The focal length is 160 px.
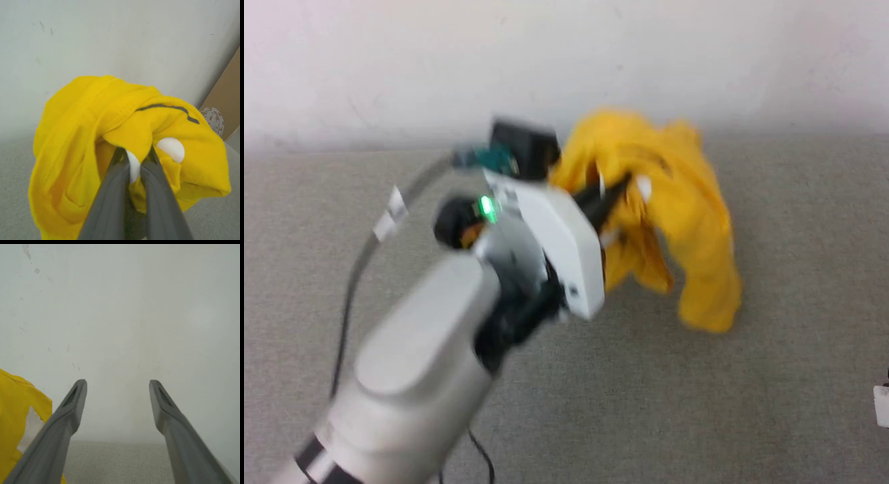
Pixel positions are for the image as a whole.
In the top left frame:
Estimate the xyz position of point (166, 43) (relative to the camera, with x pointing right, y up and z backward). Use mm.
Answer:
(160, 266, -546)

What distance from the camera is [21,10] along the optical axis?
0.318 metres

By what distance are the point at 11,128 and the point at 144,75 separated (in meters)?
0.449

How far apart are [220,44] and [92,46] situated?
632 millimetres

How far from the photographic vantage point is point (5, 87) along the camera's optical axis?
403 mm

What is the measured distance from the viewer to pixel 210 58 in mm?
747

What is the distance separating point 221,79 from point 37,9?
34.63 inches

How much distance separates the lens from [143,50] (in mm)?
518

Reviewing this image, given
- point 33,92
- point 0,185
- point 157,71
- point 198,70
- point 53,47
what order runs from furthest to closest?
point 198,70
point 157,71
point 33,92
point 53,47
point 0,185

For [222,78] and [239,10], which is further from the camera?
[222,78]

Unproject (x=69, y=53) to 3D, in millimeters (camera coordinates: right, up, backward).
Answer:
(-125, 164, -418)

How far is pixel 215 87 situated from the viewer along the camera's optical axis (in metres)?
0.875

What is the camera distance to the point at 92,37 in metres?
0.415

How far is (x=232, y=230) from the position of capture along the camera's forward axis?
28.7cm

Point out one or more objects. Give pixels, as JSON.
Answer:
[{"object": "garment", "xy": [115, 120]}]

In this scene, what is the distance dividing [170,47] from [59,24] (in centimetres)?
37.6

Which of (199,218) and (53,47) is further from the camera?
(53,47)

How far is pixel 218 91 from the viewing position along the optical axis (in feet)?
2.856
